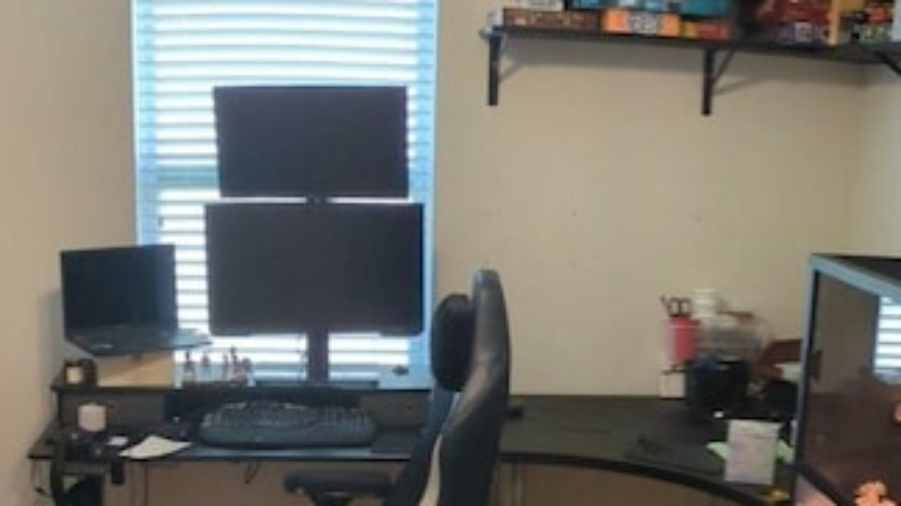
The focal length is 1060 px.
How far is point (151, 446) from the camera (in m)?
2.821
